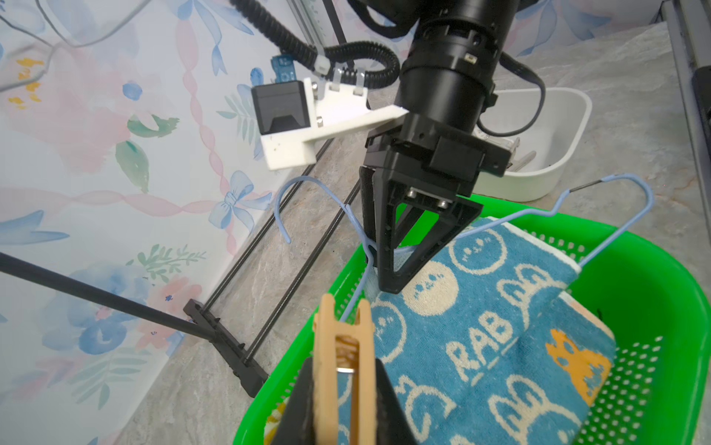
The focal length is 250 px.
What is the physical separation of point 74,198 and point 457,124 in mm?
581

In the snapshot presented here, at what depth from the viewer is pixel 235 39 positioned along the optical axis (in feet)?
1.926

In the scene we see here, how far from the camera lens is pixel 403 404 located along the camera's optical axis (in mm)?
185

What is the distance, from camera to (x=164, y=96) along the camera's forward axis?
49.2 cm

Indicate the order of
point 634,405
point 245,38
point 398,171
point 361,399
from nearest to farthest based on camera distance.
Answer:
1. point 361,399
2. point 398,171
3. point 634,405
4. point 245,38

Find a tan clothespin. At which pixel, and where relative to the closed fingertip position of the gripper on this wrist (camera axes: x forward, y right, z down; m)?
(326,347), offset (-0.016, -0.008, -0.015)

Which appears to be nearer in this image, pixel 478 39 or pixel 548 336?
pixel 478 39

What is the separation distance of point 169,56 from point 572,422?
2.436ft

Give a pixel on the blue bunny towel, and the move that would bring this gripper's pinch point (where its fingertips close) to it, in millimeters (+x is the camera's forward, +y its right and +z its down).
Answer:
[480, 339], offset (97, 100, 31)

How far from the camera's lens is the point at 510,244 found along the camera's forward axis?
229mm

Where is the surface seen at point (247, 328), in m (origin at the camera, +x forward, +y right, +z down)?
(0.454, -0.187, 0.174)

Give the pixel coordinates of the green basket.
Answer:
(654, 261)

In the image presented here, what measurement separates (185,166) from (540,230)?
62.0 cm

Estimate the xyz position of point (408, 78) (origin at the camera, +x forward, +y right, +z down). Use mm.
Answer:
(157, 37, -88)

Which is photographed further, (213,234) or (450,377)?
(213,234)

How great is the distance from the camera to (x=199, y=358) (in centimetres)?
47.0

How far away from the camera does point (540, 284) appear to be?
20.2 cm

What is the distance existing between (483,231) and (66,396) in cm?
68.7

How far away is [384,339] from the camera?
0.721 feet

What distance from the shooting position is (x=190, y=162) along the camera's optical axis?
1.759 feet
